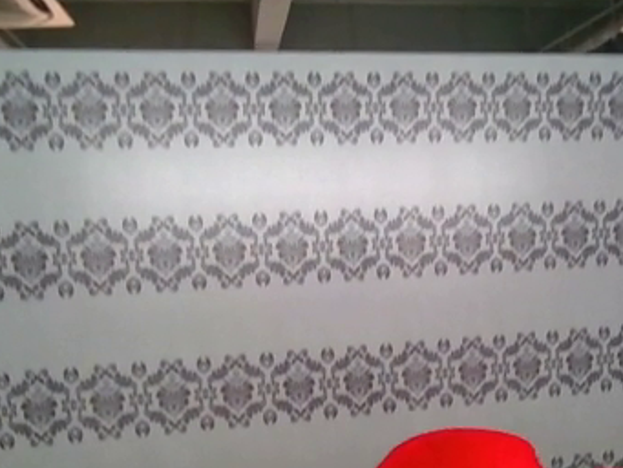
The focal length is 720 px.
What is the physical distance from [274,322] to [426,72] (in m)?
0.290

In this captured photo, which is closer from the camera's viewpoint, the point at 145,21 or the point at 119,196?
the point at 119,196

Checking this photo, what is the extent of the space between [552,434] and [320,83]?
43.3 centimetres

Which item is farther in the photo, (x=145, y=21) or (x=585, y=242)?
(x=145, y=21)

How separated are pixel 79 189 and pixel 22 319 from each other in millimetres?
128

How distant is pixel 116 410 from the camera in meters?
0.675

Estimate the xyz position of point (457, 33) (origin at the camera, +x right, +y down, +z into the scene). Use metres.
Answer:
(0.905, -1.232, 4.445)

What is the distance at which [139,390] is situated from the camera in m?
0.679

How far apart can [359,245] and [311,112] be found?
0.137 metres

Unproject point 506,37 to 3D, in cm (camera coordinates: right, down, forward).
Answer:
(122.9, -123.1, 449.3)

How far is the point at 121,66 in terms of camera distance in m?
0.680

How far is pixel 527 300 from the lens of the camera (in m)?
0.732

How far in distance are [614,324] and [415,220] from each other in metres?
0.247

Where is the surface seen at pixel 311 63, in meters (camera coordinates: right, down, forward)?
(0.001, -0.164, 0.706)

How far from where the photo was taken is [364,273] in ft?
2.330

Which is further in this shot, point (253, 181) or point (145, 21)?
point (145, 21)

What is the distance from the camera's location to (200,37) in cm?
438.3

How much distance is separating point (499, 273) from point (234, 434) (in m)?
0.310

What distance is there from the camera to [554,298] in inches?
28.97

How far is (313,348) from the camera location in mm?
702

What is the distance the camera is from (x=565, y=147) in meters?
0.738
